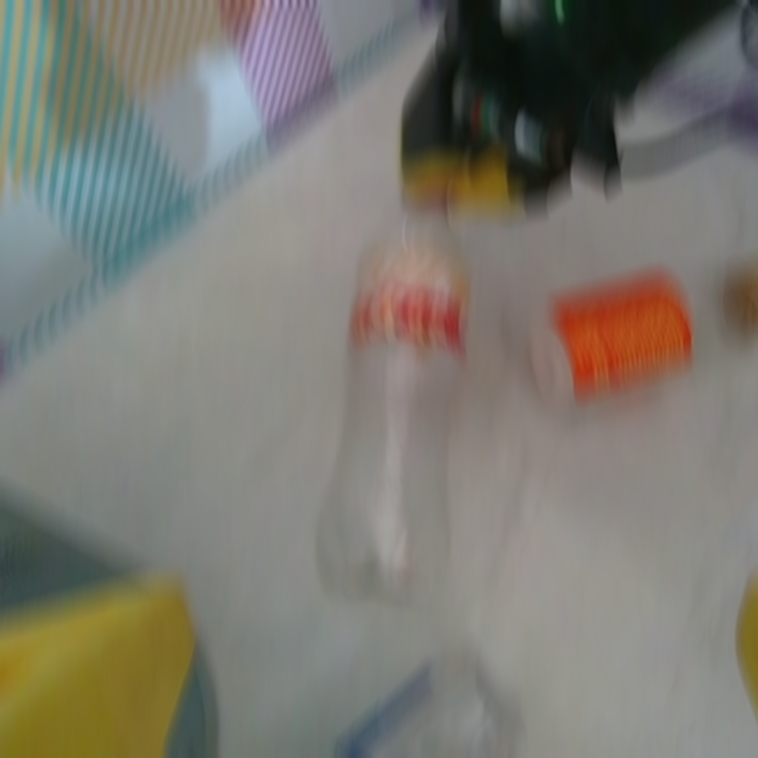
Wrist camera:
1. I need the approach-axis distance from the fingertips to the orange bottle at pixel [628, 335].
249mm
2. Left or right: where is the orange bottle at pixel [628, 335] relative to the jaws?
right
